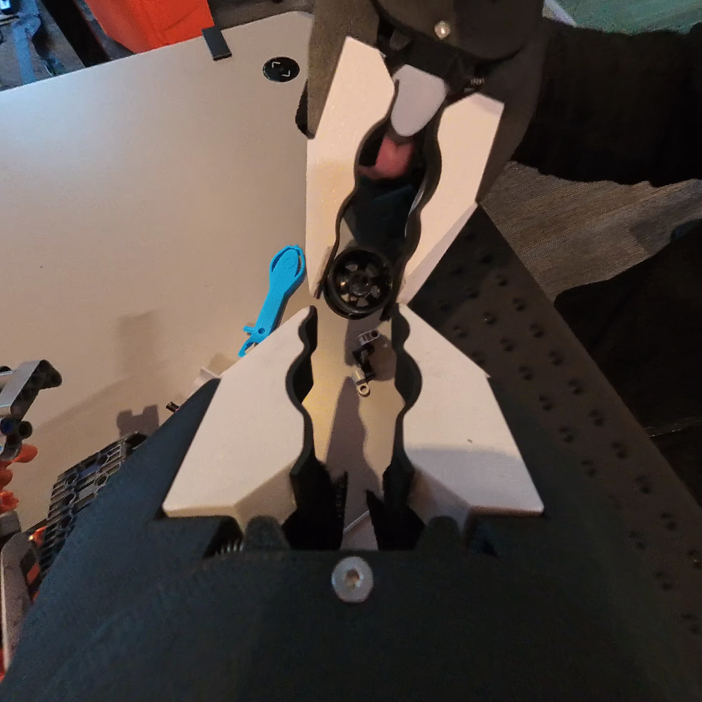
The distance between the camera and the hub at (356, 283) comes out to 0.152 m.
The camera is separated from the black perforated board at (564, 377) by 0.218 m.
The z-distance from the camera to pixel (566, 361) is 0.221 m.
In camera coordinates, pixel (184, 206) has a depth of 0.277 m.
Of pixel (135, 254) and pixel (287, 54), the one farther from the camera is pixel (287, 54).
